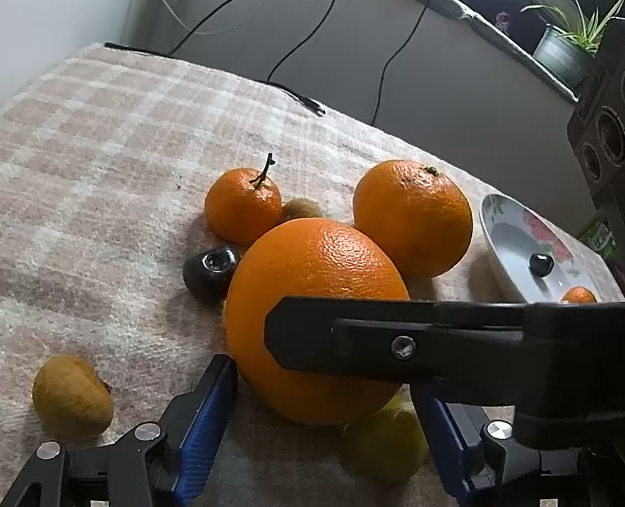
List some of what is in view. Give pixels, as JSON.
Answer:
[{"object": "small orange fruit", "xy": [579, 295]}, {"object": "flowered plate", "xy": [506, 253]}]

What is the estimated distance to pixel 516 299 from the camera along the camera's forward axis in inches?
8.18

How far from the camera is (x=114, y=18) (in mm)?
320

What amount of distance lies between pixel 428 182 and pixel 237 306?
125 millimetres

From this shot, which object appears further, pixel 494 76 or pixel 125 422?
pixel 494 76

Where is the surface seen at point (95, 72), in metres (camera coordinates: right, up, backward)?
(-0.179, 0.150, -0.228)

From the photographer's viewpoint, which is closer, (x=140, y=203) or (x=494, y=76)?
(x=140, y=203)

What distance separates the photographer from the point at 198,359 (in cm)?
12.5

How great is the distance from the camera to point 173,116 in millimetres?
225

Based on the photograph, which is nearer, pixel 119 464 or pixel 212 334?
pixel 119 464

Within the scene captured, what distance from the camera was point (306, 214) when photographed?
0.18 metres

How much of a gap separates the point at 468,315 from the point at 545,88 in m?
0.74

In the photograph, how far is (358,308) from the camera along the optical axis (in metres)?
0.08

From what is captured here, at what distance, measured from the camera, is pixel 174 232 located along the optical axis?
16.1 centimetres

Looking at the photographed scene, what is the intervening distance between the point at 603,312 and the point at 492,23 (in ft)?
4.99

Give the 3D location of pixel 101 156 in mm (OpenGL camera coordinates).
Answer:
(-119, 56, -173)

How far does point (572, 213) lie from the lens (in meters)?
0.80

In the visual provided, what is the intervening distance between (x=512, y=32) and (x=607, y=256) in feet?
2.97
